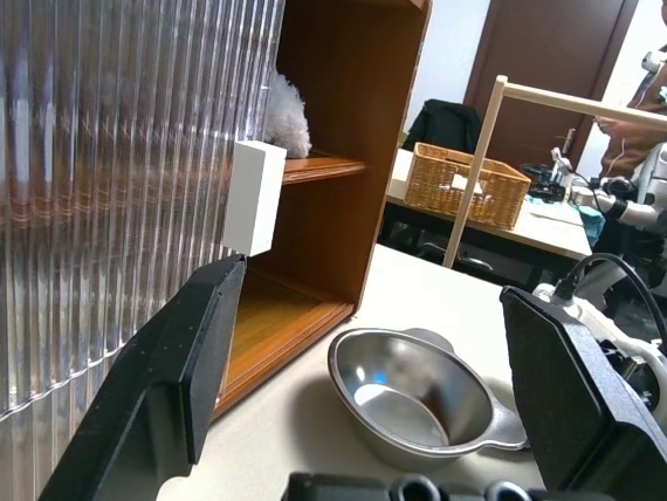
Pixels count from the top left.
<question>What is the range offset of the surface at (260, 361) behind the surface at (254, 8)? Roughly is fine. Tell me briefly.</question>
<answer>Approximately 16cm.</answer>
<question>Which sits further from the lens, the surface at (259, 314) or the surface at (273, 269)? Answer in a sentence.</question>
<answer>The surface at (273, 269) is the farther one.</answer>
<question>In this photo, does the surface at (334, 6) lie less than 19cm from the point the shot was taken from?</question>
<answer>No.</answer>
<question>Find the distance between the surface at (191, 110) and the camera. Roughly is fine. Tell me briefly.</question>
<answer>Looks like 20cm.</answer>
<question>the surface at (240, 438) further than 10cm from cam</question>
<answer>Yes.</answer>
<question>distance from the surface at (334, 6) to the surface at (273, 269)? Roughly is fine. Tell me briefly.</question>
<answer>Straight line: 28cm.</answer>
